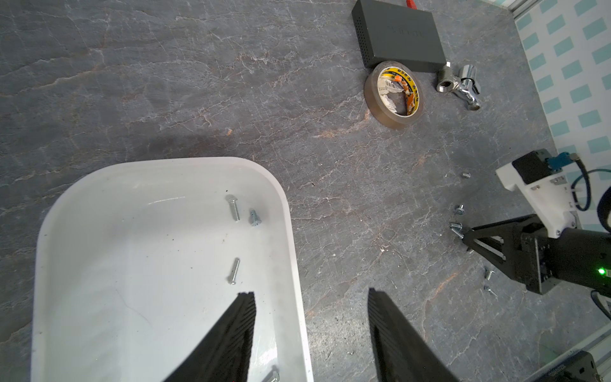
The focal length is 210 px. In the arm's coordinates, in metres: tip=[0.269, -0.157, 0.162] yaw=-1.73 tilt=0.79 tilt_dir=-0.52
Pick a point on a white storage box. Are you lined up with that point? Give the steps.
White storage box: pixel (132, 247)
Where the gripper would land if it went straight down: (262, 271)
Offset right in the image ≈ -0.119 m
Offset up in the image ≈ 0.023 m
Image right, in the arm's axes = (cos(yaw), sin(yaw)) = (cos(-1.73), sin(-1.73)) = (-0.159, -0.987)
Image up, in the arm's axes = (-sin(yaw), cos(yaw)) = (0.987, -0.159)
Move = offset right × image right + offset up × image up = -0.119 × (-0.159, -0.987) + 0.023 × (0.987, -0.159) = (0.042, 0.114) m
Target = tip + move = (0.269, -0.157) + (0.042, 0.114) = (0.311, -0.043) m
Length of the move = √(0.042² + 0.114²) = 0.121 m
Lined up (within 0.02 m)? 0.121 ≥ 0.02, so no
